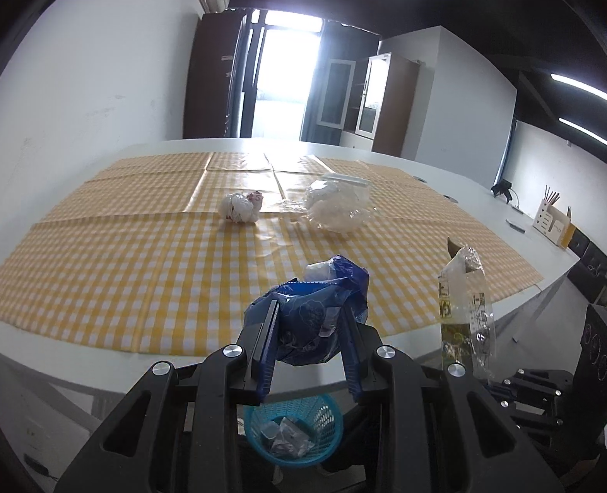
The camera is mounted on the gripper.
The depth of the point at (117, 294) is 0.198 m.
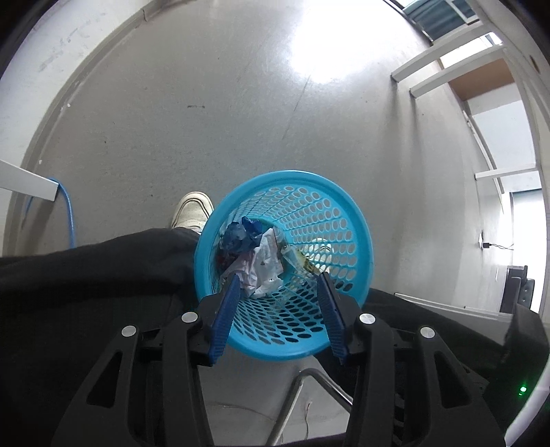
The depth of the point at (309, 339) is 0.292 m.
